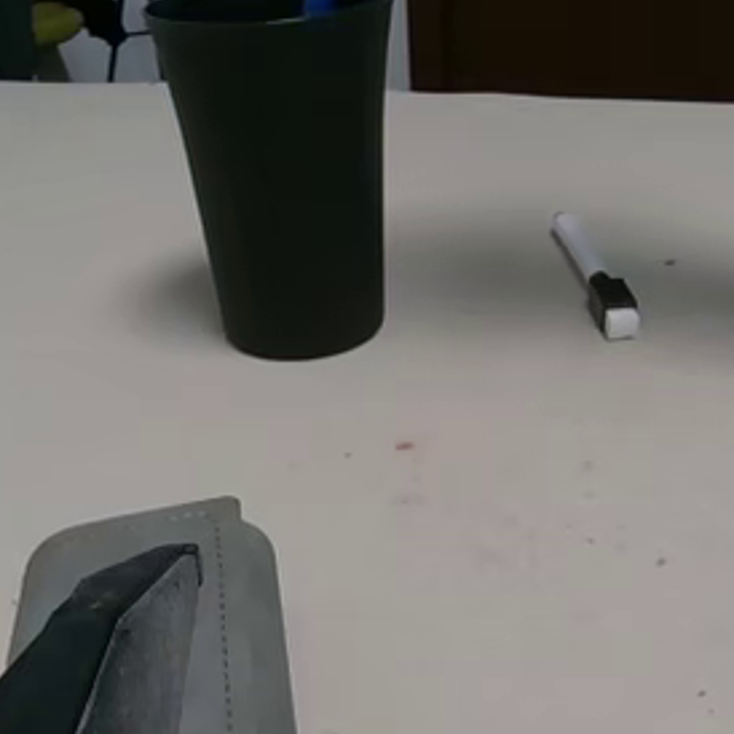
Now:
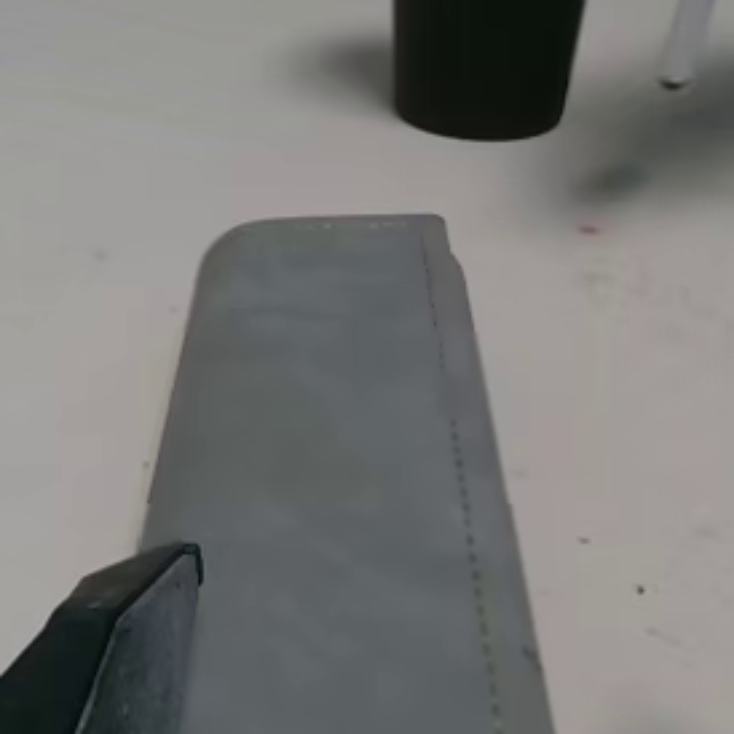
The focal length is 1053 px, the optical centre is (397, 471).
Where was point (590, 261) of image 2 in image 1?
[407, 481]
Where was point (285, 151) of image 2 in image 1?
[123, 401]
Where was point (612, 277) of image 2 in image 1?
[426, 496]
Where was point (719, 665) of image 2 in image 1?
out of view
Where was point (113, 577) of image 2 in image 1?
on the gripper
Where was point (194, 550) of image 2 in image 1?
on the gripper
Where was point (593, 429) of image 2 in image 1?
[404, 674]
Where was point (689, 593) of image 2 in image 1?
out of view
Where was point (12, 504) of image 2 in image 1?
out of view
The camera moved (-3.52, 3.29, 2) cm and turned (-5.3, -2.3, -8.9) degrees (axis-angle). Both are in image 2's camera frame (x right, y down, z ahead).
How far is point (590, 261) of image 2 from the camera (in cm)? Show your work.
Same point in image 1: (407, 481)
Lens distortion: small
Corrected for the turn = (407, 481) rotated by (5.3, 2.3, 8.9) degrees = (455, 388)
Disparity in x = 455 - 590 = -135 px
Pixels from centre = 455 - 397 = 58 px
Depth = (focal length × move right - pixels from centre × move ahead) / disparity = (1053 × (-3.52) - 58 × 2) / (-135) = (-3706.56 - 116) / (-135) = -3822.56 / (-135) = 28.3 cm
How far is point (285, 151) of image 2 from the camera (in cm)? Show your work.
Same point in image 1: (123, 401)
Lens distortion: small
Corrected for the turn = (123, 401) rotated by (5.3, 2.3, 8.9) degrees = (186, 265)
Disparity in y = 265 - 151 = 114 px
Pixels from centre = 265 - 471 = -206 px
Depth = (focal length × move down - pixels from centre × move ahead) / disparity = (1053 × 3.29 - (-206) × 2) / 114 = (3464.37 - (-412)) / 114 = 3876.37 / 114 = 34.0 cm
